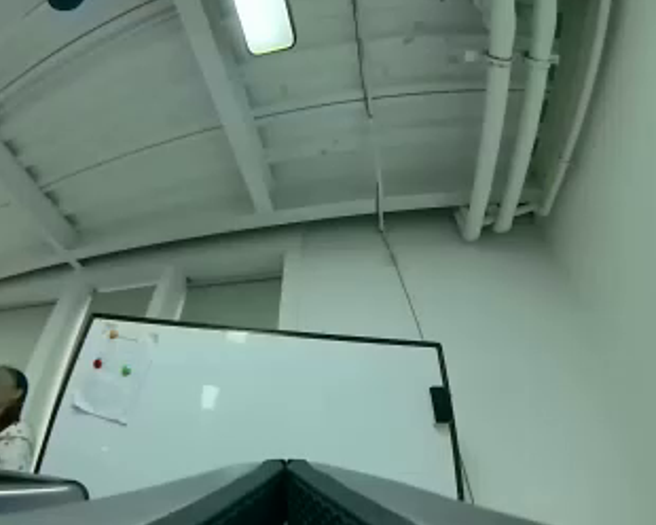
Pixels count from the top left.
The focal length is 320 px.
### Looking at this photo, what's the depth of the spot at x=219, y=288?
I'd say 218 centimetres.

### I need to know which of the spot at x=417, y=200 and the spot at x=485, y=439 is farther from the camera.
the spot at x=417, y=200

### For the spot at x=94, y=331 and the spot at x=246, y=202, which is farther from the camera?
The spot at x=246, y=202, it's more distant.

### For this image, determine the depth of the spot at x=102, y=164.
Its depth is about 180 centimetres.

